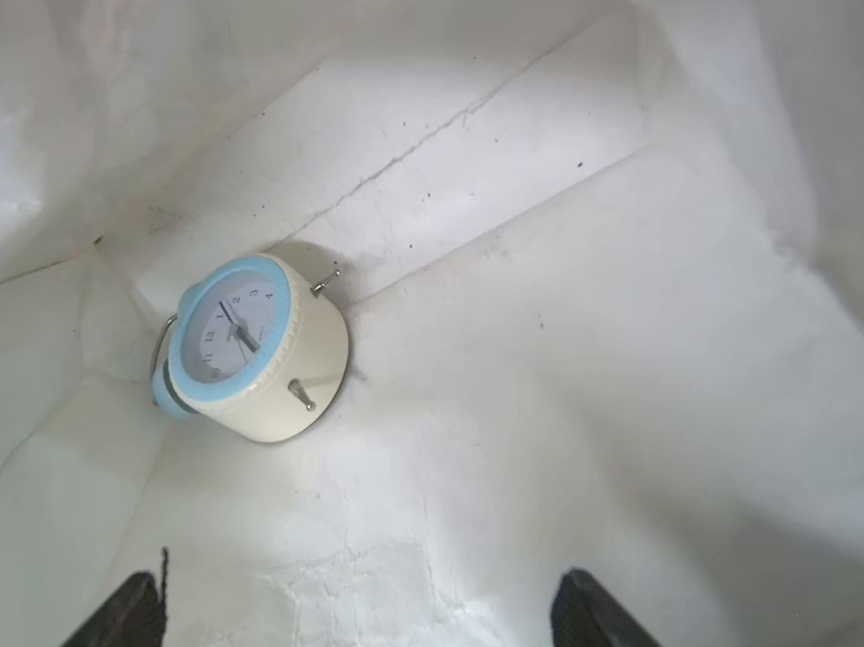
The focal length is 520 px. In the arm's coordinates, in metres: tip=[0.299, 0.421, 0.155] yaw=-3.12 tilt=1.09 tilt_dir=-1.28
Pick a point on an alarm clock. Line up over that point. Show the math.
Alarm clock: at (259, 346)
Spot straight below the gripper: (497, 637)
Error right in the picture ≈ -0.090 m
Error up in the picture ≈ 0.109 m
Picture right, in the arm's axes = (cos(yaw), sin(yaw)) = (cos(-3.12), sin(-3.12)) = (-1.000, -0.022)
Picture up, in the arm's axes = (-sin(yaw), cos(yaw)) = (0.022, -1.000)
Move = error right × picture right + error up × picture up = -0.090 × (-1.000, -0.022) + 0.109 × (0.022, -1.000) = (0.092, -0.107) m
New position = tip + move = (0.299, 0.421) + (0.092, -0.107) = (0.391, 0.314) m
Length of the move = √(0.092² + (-0.107)²) = 0.141 m
Already lined up (within 0.02 m)? 0.141 ≥ 0.02, so no
